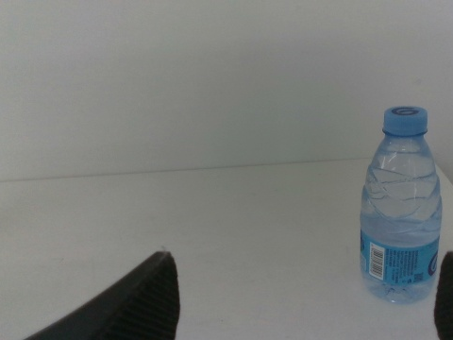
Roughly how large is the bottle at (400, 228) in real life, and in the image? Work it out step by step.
Real size ~ 16.5 cm
Opposite edges: (400, 107), (400, 302)
Size in the image = 302 - 107 = 195 px
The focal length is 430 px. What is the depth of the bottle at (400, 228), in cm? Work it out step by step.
Distance = focal length * real size / size in the image = 430 * 16.5 / 195 = 36.4 cm
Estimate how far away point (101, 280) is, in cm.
41.0
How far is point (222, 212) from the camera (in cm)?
51.9
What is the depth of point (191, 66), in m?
0.592
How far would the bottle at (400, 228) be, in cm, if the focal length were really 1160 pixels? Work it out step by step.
Distance = focal length * real size / size in the image = 1160 * 16.5 / 195 = 98.2 cm
